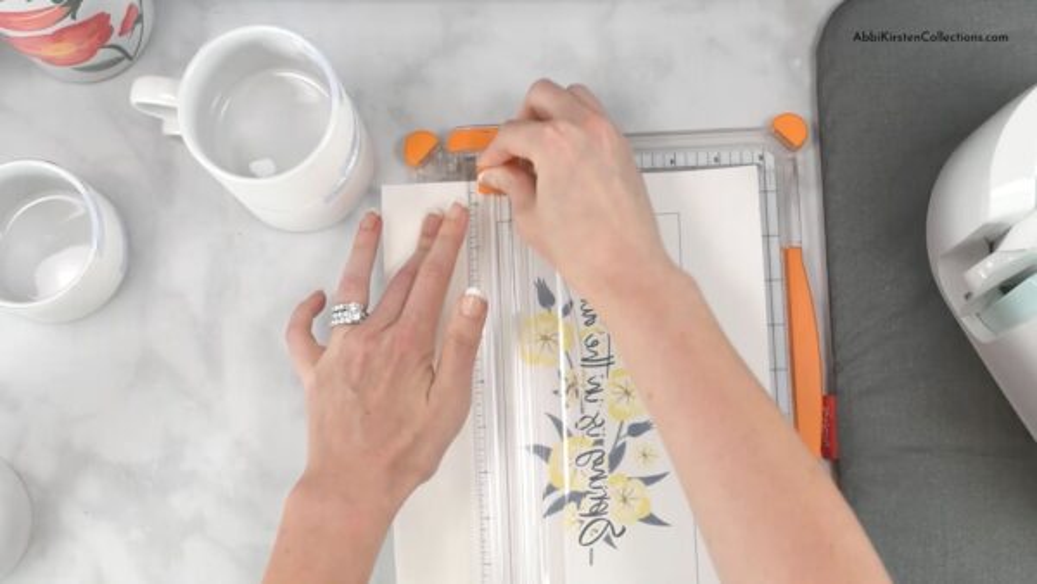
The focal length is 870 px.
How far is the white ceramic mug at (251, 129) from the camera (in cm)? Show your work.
Edges: (195, 53), (359, 202)
True span: about 13.5 cm
Span in the image = sqrt((359 - 195)^2 + (202 - 53)^2) = 222 px
Distance = focal length * true span / span in the image = 870 * 13.5 / 222 = 52.9 cm
